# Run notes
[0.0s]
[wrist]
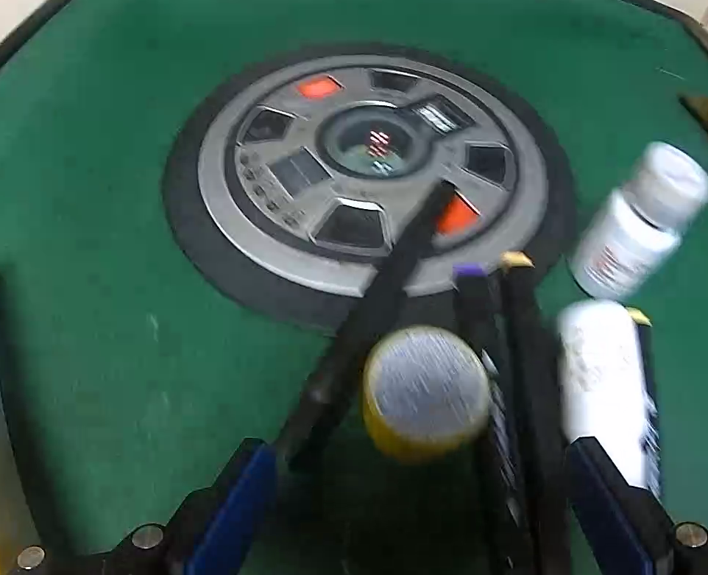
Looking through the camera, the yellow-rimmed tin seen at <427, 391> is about 13.6 centimeters away.
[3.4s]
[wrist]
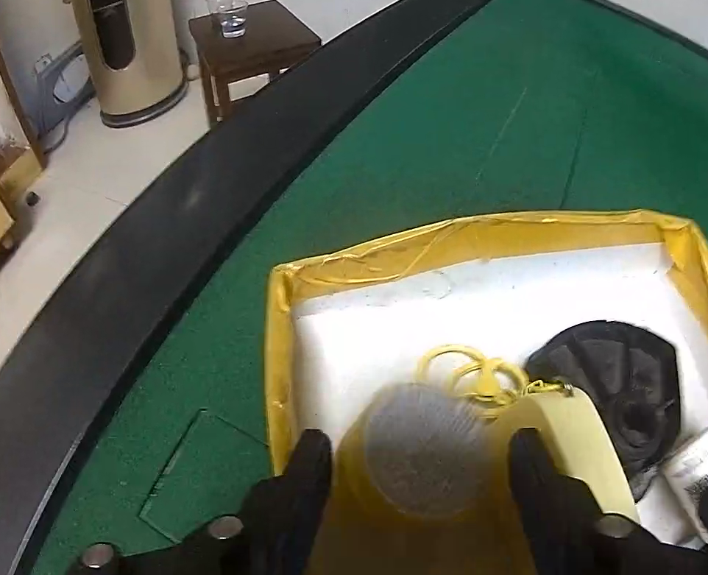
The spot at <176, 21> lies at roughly 144.8 centimeters from the camera.
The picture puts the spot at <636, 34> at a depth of 40.6 centimeters.
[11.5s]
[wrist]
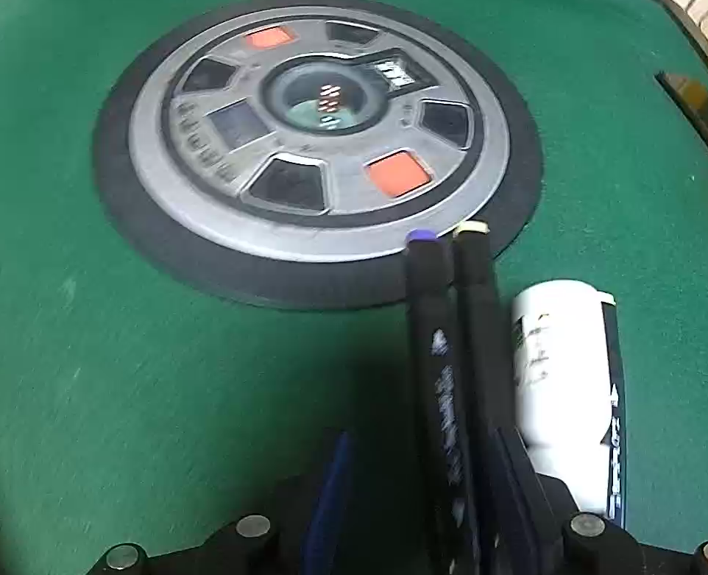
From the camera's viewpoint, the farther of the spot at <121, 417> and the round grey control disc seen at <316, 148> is the round grey control disc seen at <316, 148>.
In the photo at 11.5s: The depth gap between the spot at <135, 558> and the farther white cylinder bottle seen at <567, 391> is 6.0 centimeters.
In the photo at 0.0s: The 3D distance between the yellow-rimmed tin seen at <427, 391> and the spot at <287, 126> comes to 17.1 centimeters.
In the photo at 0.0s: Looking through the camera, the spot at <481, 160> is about 23.3 centimeters away.
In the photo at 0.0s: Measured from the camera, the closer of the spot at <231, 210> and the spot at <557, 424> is the spot at <557, 424>.
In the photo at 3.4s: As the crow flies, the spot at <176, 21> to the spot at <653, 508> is 191.2 centimeters.
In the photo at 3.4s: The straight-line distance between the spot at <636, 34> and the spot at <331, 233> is 48.9 centimeters.
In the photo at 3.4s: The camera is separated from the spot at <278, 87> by 26.2 centimeters.
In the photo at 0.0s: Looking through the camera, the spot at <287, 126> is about 24.0 centimeters away.
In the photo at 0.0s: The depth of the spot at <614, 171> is 24.2 centimeters.
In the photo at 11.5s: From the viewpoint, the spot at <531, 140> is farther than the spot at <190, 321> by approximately 6.9 centimeters.
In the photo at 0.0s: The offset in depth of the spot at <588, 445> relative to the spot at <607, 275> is -8.3 centimeters.
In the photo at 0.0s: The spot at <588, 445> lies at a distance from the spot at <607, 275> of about 10.8 centimeters.
